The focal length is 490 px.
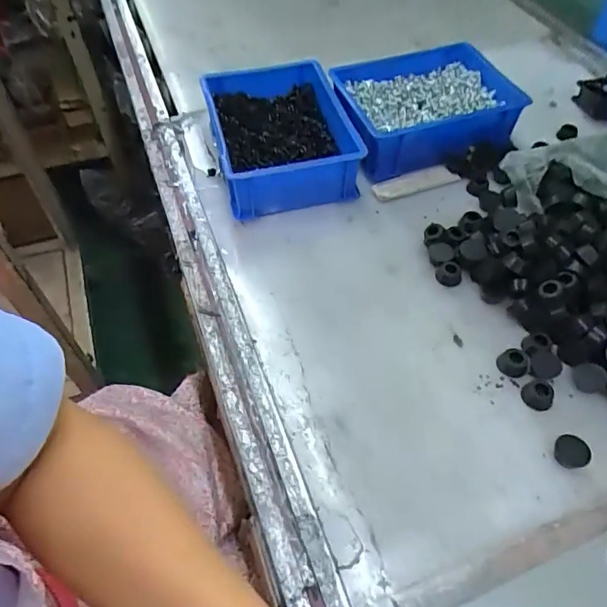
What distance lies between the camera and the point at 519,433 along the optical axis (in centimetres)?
38.9

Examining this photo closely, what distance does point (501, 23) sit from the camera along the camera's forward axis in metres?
0.910

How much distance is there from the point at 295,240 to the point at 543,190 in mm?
258

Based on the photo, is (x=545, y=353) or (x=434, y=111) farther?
(x=434, y=111)

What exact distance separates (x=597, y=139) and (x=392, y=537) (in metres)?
0.473

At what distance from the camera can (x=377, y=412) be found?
15.39 inches

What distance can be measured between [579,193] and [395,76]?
0.871ft

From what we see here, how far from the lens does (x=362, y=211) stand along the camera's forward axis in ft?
1.747

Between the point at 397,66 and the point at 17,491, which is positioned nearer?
the point at 17,491

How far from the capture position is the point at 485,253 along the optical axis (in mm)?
486

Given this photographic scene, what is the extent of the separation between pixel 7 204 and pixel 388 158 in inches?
44.27

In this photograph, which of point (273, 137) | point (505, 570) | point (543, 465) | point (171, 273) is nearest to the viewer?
point (505, 570)

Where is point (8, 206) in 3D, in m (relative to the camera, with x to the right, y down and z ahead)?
(-0.764, -0.251, 1.280)

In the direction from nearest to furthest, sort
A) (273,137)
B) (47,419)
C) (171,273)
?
(47,419), (273,137), (171,273)

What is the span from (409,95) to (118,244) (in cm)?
108.4

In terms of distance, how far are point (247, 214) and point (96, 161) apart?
90.2cm

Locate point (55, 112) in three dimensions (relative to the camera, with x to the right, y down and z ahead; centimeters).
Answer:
(-56.4, -43.5, 112.6)

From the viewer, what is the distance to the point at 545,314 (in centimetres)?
43.1

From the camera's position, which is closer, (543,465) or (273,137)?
(543,465)

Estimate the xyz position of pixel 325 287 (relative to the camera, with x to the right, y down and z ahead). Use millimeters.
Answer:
(21, -16, 475)

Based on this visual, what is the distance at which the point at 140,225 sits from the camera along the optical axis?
137.9cm

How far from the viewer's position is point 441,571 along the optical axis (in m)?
0.334

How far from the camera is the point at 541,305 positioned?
1.406ft
